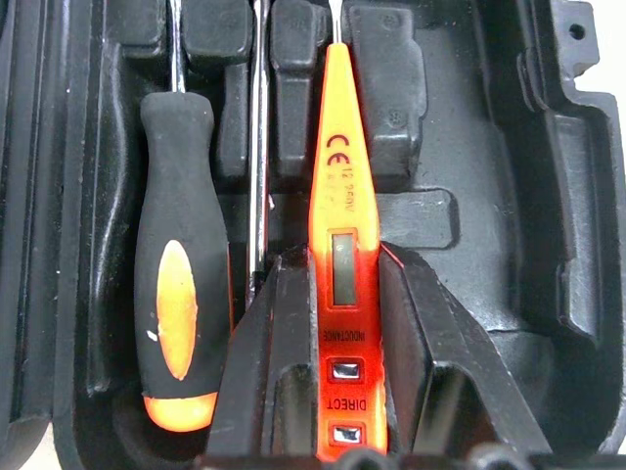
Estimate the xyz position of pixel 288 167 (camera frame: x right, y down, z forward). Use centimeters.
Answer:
(-0.7, -1.8, 10.3)

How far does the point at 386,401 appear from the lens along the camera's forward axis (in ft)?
0.310

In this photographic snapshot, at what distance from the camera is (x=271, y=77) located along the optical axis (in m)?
0.104

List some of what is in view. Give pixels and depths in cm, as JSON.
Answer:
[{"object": "slim orange screwdriver", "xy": [336, 224], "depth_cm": 8.9}]

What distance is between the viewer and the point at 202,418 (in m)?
0.088

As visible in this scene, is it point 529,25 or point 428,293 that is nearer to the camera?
point 428,293

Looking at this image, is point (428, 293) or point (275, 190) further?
point (275, 190)

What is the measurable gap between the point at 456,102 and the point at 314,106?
50mm

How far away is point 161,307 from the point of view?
0.088 metres

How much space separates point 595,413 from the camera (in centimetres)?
9.7

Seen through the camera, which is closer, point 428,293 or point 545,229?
point 428,293

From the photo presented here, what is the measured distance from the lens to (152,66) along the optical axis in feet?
0.336

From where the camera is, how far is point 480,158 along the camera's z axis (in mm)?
122

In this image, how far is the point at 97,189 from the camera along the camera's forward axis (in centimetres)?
9.2

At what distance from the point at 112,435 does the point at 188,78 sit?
9.1 cm

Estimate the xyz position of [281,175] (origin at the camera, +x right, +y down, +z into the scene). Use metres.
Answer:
(-0.008, -0.016, 0.105)

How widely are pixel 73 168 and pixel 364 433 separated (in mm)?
89
